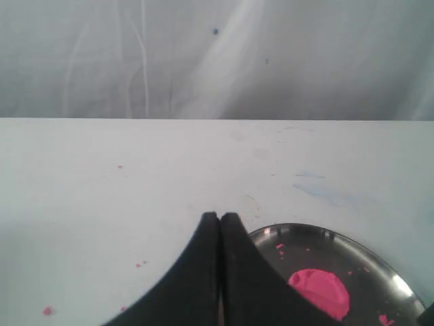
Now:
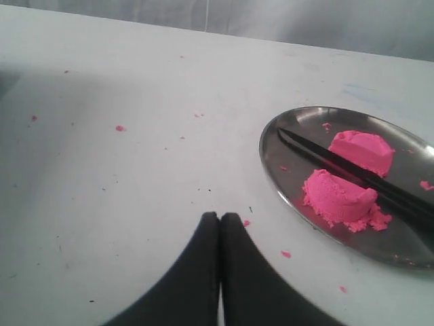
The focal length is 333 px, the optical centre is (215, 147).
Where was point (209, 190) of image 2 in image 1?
out of view
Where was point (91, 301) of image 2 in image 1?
out of view
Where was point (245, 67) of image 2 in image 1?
[190, 168]
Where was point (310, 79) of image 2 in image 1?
[257, 172]
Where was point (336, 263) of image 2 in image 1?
out of view
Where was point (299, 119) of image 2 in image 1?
hidden
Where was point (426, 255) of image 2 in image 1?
out of view
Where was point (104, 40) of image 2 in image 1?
[31, 160]
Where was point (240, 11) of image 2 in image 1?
[181, 90]
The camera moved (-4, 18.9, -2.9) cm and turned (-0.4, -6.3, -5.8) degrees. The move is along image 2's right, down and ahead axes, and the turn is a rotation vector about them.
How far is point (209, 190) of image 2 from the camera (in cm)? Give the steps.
In image 1: out of view, so can't triangulate
Estimated depth ≈ 35.8 cm
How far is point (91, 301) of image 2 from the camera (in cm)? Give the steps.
In image 1: out of view, so can't triangulate
Estimated depth ≈ 24.3 cm
